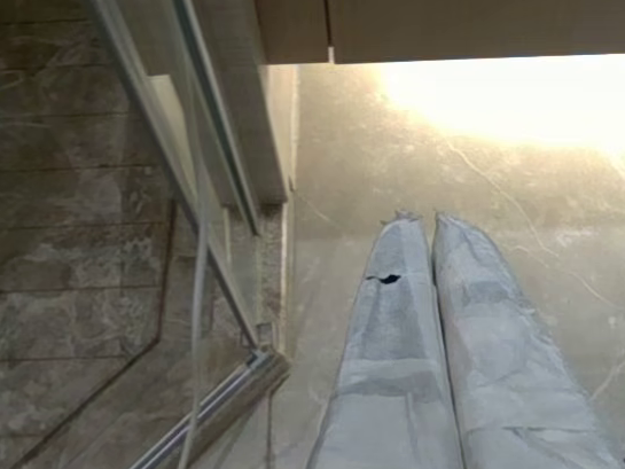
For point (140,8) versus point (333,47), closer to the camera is point (140,8).
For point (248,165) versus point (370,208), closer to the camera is point (248,165).
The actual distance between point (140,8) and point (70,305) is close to 16 inches.
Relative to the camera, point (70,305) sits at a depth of 29 inches.
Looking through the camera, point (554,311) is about 30 inches away.
